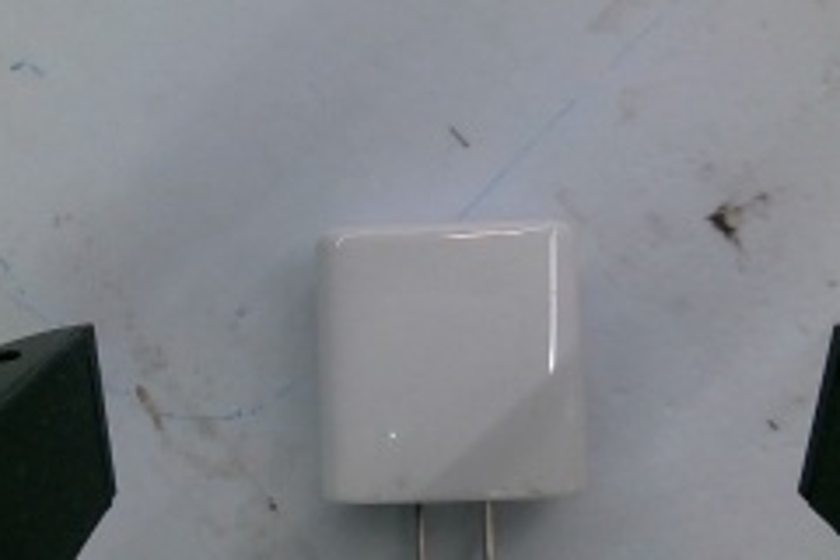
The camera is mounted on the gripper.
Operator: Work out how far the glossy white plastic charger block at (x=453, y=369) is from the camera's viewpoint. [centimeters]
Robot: 13.1 cm
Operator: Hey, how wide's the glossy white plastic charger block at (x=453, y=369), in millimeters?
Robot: 44 mm
